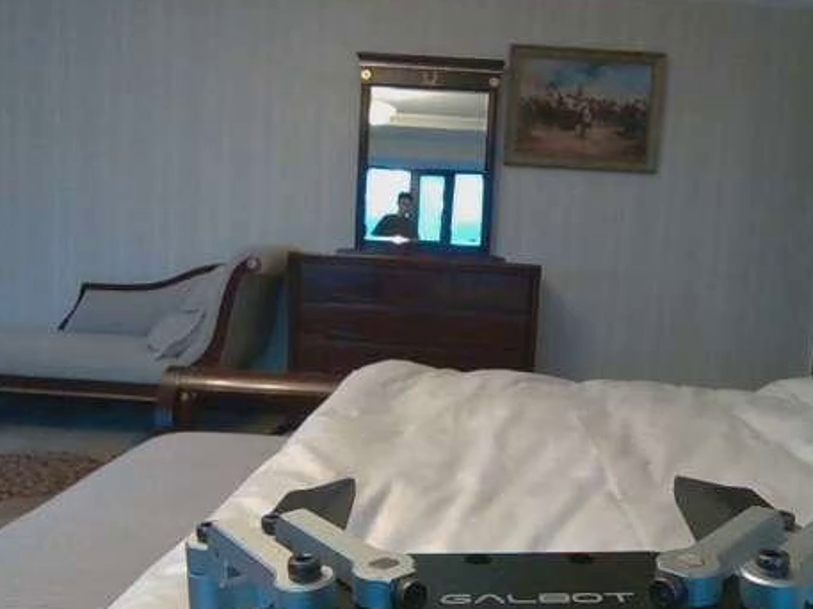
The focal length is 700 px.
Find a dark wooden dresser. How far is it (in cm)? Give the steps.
Pixel: (362, 308)
Opposite edges: (289, 314), (536, 314)
Size in pixels = 536 - 289 = 247 px
Actual size ~ 113.2 cm
Depth = focal length * actual size / size in pixels = 700 * 113.2 / 247 = 320.8 cm
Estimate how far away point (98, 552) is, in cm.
103.8
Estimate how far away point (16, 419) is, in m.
3.246
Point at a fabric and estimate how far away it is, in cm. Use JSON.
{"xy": [465, 460], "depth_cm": 100.4}
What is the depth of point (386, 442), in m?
1.077
